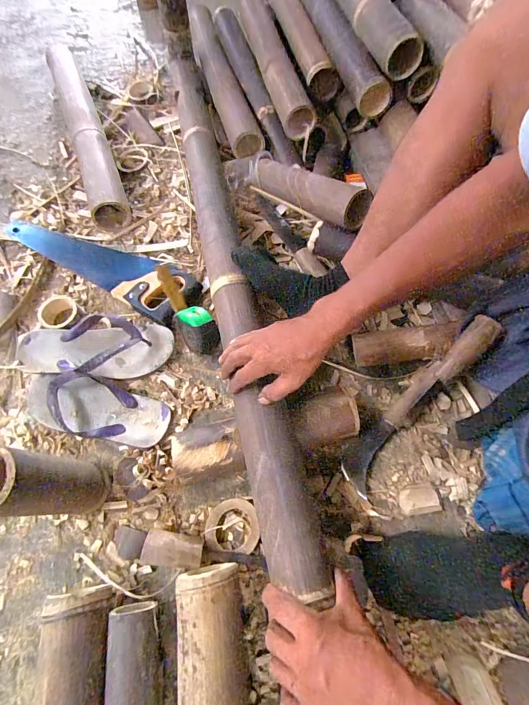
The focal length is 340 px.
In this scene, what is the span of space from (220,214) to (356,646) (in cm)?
62.5

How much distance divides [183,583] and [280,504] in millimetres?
149

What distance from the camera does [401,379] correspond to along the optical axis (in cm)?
57.0

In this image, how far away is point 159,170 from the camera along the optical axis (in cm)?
80.3

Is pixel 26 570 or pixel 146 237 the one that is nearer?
pixel 26 570

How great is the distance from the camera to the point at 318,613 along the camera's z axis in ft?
1.16

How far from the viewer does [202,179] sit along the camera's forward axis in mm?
650

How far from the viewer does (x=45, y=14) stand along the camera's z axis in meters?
1.06

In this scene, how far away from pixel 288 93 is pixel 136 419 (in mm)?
762

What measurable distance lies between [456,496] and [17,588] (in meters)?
0.63

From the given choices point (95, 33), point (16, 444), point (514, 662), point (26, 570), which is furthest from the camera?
point (95, 33)

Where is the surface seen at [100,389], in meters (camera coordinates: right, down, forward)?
(-0.275, 0.062, 0.571)

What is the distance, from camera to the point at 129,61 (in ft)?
3.24

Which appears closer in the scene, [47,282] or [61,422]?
[61,422]

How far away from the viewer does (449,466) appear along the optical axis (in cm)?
50.9

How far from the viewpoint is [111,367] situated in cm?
58.1

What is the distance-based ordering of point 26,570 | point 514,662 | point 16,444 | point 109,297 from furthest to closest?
point 109,297, point 16,444, point 26,570, point 514,662

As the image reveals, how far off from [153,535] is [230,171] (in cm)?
70.7

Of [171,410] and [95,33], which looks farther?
[95,33]

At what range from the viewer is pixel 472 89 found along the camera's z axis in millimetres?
668

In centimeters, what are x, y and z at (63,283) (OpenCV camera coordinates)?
(-39.9, -13.8, 67.5)

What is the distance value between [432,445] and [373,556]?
18.8cm

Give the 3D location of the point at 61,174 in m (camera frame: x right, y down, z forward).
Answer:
(-0.481, -0.422, 0.807)
